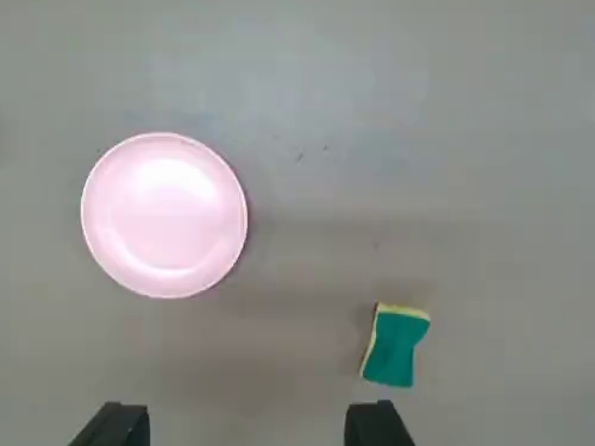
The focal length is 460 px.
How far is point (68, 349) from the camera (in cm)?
61.8
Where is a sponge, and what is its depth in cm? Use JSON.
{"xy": [395, 347], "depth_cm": 59.1}
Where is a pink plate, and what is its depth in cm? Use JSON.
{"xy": [164, 214], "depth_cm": 57.0}
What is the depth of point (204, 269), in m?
0.581
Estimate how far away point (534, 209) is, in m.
0.576
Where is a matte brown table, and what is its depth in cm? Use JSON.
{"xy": [431, 120], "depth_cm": 54.7}
